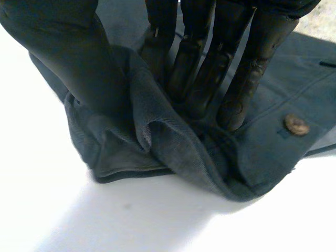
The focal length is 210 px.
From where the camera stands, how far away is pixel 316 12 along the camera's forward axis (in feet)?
1.88
